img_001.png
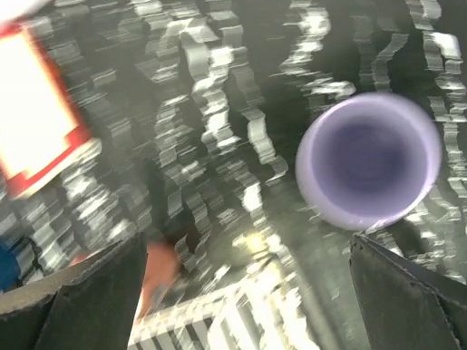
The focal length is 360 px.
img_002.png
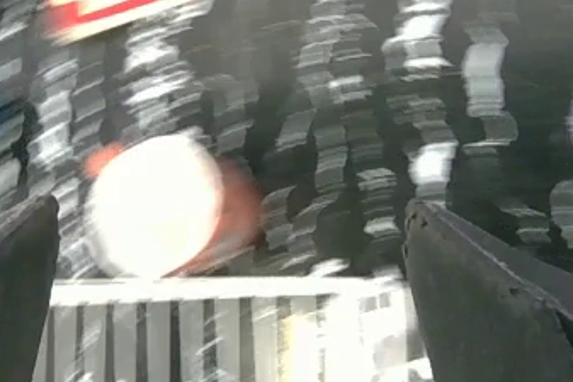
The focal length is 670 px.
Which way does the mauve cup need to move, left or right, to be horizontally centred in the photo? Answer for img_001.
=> Left.
